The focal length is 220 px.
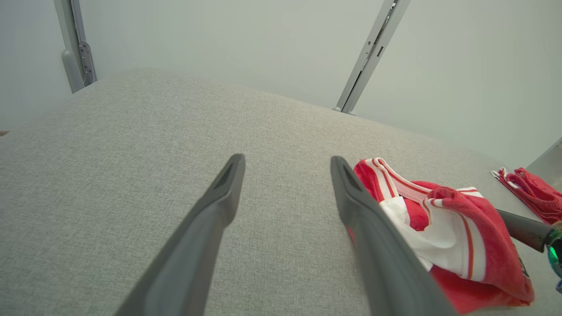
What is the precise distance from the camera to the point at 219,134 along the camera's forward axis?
310mm

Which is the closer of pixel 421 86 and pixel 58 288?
pixel 58 288

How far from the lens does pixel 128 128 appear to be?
28.0 centimetres

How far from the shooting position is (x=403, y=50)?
0.739 m

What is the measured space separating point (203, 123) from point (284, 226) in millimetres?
198

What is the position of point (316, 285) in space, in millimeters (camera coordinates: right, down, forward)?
(34, 127, 198)

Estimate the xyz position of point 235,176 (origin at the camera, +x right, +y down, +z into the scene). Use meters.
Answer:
(-0.019, 0.011, 0.090)

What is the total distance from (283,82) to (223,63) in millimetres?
233

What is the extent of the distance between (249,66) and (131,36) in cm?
43.1

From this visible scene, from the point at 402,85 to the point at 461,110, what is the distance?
0.942ft

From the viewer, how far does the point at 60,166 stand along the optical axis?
0.214 metres

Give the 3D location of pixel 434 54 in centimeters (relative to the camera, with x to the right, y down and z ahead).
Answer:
(54.6, -34.2, 73.9)

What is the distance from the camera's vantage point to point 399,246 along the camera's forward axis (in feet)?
0.210

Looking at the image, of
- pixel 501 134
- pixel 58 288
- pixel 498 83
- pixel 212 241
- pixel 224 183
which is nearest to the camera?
pixel 212 241

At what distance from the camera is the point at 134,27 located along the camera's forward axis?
0.716 meters

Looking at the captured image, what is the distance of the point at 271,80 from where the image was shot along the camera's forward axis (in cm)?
81.5

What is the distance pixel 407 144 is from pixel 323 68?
451mm

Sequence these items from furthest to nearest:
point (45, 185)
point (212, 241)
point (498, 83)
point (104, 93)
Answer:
point (498, 83) → point (104, 93) → point (45, 185) → point (212, 241)

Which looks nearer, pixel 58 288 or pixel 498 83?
pixel 58 288

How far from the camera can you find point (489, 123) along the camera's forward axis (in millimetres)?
874

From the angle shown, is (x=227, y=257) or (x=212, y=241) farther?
(x=227, y=257)

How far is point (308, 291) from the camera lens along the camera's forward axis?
0.193 m

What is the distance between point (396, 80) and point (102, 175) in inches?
35.64
